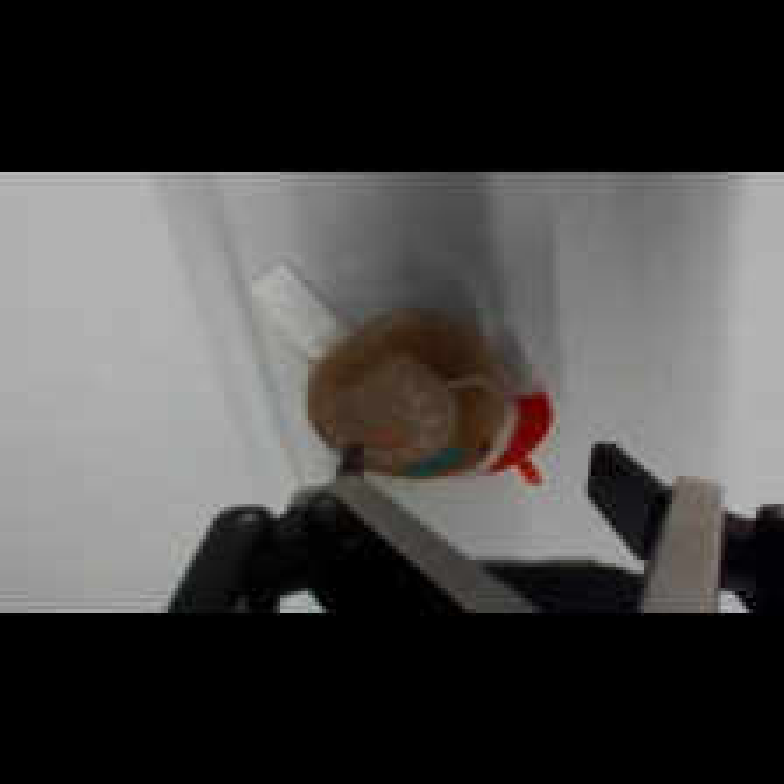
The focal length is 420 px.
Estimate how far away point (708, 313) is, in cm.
25.8
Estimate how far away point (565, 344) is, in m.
0.267
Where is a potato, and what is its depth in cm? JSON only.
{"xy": [407, 411], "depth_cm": 19.9}
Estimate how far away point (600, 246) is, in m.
0.249
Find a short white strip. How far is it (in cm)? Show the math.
Position in the image: (295, 313)
Edge pixels: (282, 326), (316, 296)
Size in the image = sqrt((316 - 282)^2 + (326 - 296)^2) = 45 px
Physical size: about 2.9 cm
Distance = focal length * physical size / size in the image = 420 * 2.9 / 45 = 27.1 cm
